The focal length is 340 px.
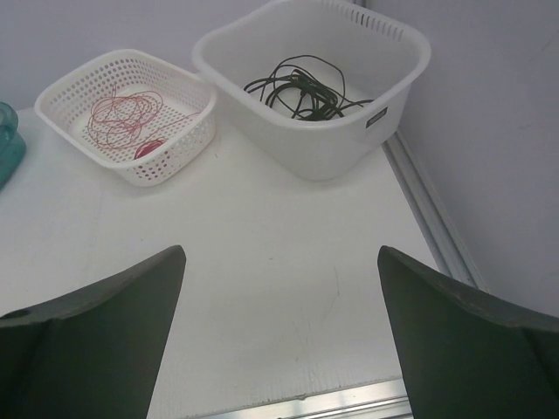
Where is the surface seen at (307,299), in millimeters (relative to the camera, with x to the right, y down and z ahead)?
(35, 114, 454)

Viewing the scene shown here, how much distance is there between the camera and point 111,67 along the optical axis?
73.8cm

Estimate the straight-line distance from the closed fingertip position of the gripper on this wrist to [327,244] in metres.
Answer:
0.35

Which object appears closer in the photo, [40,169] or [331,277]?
[331,277]

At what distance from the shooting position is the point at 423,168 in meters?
0.57

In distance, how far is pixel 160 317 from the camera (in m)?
0.12

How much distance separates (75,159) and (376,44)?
60.9cm

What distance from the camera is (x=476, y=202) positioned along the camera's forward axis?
460mm

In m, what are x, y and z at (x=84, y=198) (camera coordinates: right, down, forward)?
(-0.355, -0.028, 0.611)

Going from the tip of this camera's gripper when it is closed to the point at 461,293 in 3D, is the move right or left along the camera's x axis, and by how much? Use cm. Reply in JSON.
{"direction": "right", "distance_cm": 4.9}

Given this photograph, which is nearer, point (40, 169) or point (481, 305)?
point (481, 305)

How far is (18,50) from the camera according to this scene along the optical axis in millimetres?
699

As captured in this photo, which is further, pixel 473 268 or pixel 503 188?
pixel 473 268

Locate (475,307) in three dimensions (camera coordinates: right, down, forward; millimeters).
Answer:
(46, 22, 79)

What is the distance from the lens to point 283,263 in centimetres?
48.9

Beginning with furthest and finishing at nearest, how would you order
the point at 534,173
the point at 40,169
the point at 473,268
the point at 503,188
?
the point at 40,169, the point at 473,268, the point at 503,188, the point at 534,173

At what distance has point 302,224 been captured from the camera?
1.710 feet

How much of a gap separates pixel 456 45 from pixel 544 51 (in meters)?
0.14

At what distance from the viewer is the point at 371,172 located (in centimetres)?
56.0

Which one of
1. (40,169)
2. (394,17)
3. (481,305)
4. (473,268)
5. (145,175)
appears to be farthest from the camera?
(40,169)

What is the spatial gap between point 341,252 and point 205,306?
8.04 inches

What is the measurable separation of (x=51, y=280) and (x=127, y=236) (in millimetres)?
130

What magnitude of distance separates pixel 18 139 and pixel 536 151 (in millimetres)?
845

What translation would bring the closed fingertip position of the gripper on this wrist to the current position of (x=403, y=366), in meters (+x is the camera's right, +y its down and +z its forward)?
(0.044, 0.035, -0.033)

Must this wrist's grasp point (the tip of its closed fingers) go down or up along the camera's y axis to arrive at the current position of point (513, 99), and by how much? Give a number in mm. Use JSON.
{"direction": "up", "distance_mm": 140}

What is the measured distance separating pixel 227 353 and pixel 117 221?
0.30m

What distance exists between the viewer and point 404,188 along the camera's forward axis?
0.54 metres
